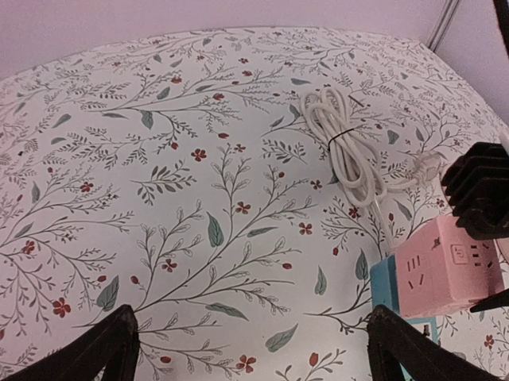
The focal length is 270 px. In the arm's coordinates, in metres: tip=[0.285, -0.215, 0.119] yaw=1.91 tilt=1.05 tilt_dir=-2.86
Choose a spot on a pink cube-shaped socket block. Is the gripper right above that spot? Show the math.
Pink cube-shaped socket block: at (448, 270)
Going straight down, the gripper lands at: (235, 339)
Offset right in the picture ≈ 0.119 m
Offset up in the picture ≈ 0.023 m
Picture right, in the arm's axes = (cos(yaw), sin(yaw)) = (cos(1.91), sin(1.91)) = (-0.333, 0.943)
Picture up, in the arm's axes = (-sin(yaw), cos(yaw)) = (-0.943, -0.333)
Move = offset right × picture right + offset up × picture up = 0.119 × (-0.333, 0.943) + 0.023 × (-0.943, -0.333) = (-0.061, 0.105) m
Goal = tip + move = (0.285, -0.215) + (-0.061, 0.105) = (0.224, -0.110) m
Distance to move = √((-0.061)² + 0.105²) = 0.121 m
Lined up (within 0.02 m)? 0.121 ≥ 0.02, so no
